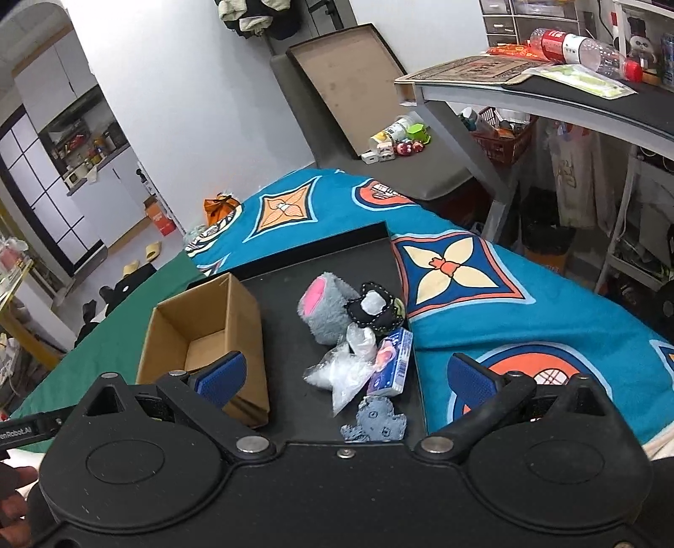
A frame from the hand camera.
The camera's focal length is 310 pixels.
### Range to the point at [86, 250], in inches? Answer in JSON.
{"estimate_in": 98.6}

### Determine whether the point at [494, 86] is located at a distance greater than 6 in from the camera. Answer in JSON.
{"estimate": true}

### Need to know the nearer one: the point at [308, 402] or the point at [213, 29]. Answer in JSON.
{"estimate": "point at [308, 402]"}

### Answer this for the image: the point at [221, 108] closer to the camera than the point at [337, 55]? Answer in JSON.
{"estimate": false}

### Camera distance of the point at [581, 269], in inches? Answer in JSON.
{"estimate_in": 27.8}

